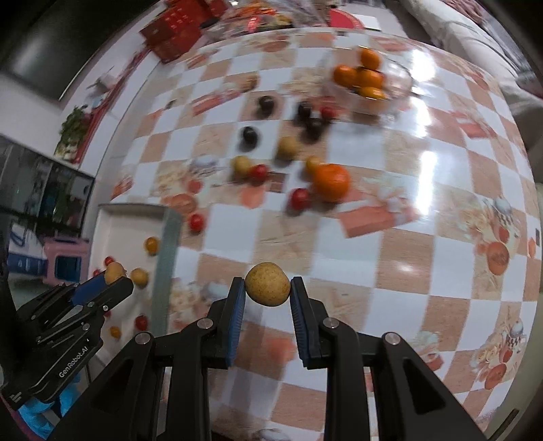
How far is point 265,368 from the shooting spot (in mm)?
196

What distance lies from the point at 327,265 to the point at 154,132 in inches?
15.07

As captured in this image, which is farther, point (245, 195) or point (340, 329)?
point (245, 195)

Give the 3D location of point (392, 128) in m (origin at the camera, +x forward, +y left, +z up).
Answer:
(0.203, -0.157, 0.129)

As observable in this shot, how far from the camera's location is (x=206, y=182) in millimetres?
265

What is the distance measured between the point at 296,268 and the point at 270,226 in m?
0.05

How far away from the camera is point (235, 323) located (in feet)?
0.27

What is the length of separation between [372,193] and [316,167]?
6.7cm

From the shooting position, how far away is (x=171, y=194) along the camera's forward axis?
281 millimetres

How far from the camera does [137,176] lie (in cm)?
31.8

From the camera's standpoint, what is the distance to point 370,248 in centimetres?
19.0

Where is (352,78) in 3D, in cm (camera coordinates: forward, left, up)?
(20.2, -11.2, 19.9)

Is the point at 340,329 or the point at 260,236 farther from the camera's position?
the point at 260,236

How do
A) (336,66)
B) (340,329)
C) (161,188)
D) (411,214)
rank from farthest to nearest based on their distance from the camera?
1. (161,188)
2. (336,66)
3. (411,214)
4. (340,329)

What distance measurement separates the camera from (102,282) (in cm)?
15.3

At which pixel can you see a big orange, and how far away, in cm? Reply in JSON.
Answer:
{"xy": [331, 181], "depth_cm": 18.5}

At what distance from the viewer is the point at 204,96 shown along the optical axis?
1.018 feet

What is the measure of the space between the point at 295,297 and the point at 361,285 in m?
0.12
